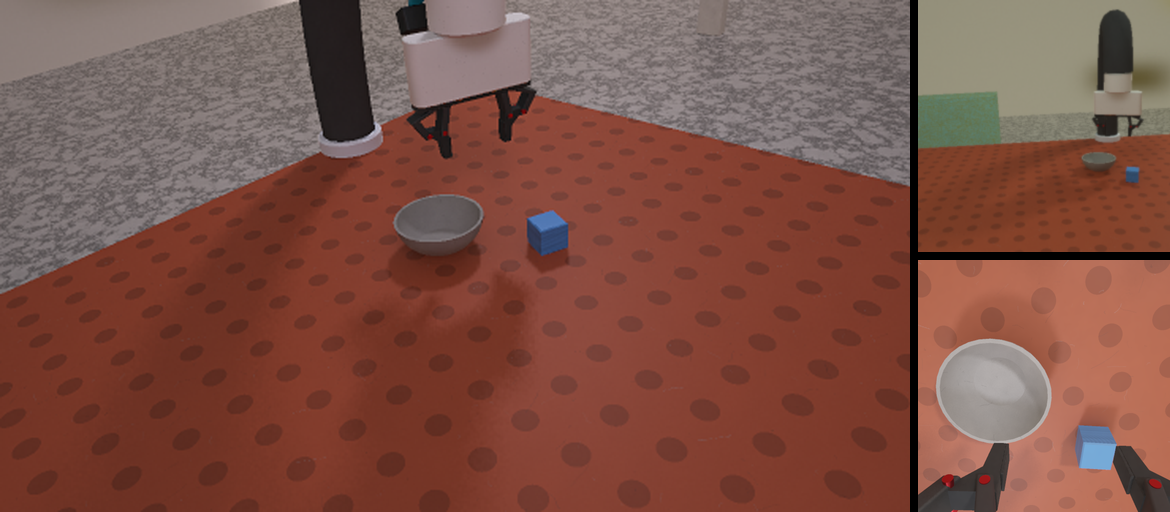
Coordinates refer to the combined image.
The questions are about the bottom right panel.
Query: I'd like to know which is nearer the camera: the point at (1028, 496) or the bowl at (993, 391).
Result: The bowl at (993, 391)
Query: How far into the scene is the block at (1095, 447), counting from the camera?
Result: Roughly 0.201 metres
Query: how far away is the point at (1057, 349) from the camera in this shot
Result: Roughly 0.196 metres
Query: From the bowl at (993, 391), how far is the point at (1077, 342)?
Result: Roughly 0.087 metres
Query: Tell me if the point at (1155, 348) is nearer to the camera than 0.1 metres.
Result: No
